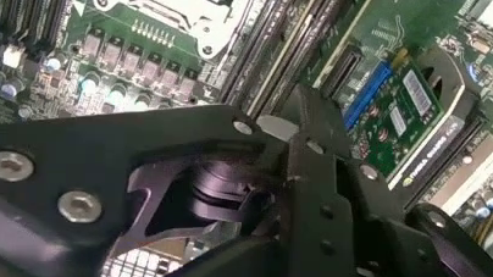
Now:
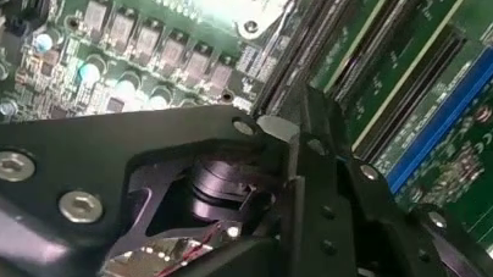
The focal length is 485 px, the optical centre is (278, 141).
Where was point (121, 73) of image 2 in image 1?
[112, 85]
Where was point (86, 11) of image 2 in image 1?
[85, 41]
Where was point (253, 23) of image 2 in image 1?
[209, 47]
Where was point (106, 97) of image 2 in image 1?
[101, 102]
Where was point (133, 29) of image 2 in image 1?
[120, 53]
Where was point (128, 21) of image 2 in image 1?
[116, 47]
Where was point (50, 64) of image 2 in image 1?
[58, 79]
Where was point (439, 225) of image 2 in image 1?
on the gripper
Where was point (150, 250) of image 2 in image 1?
hidden
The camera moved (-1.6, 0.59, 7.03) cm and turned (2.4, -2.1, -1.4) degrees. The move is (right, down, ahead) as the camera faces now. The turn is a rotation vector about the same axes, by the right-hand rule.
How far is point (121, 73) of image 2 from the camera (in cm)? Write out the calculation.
Match in image 1: (112, 85)
Lens distortion: small
Corrected for the turn = (112, 85) rotated by (-2.4, 2.1, 1.4) degrees = (133, 102)
Parallax in y = 102 - 73 = 29 px
Pixels from centre = 102 - 141 = -39 px
Depth = (focal length · move down - pixels from centre · move ahead) / parallax = (485 · 0.59 - (-39) · 7.03) / 29 = (286.15 - (-274.17)) / 29 = 560.32 / 29 = 19.3 cm
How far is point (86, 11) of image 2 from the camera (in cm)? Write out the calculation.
Match in image 1: (85, 41)
Lens distortion: small
Corrected for the turn = (85, 41) rotated by (-2.4, 2.1, 1.4) degrees = (109, 59)
Parallax in y = 59 - 11 = 48 px
Pixels from centre = 59 - 141 = -82 px
Depth = (focal length · move down - pixels from centre · move ahead) / parallax = (485 · 0.59 - (-82) · 7.03) / 48 = (286.15 - (-576.46)) / 48 = 862.61 / 48 = 18.0 cm
